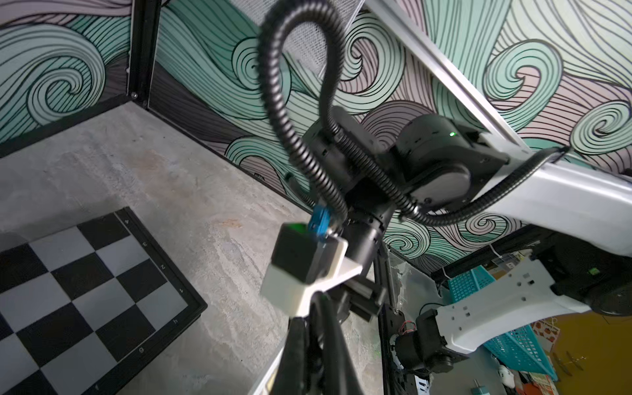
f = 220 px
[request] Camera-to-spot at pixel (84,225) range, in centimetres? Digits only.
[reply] 28.1
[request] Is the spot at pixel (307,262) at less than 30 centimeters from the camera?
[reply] yep
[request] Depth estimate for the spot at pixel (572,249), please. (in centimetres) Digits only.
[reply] 28.6
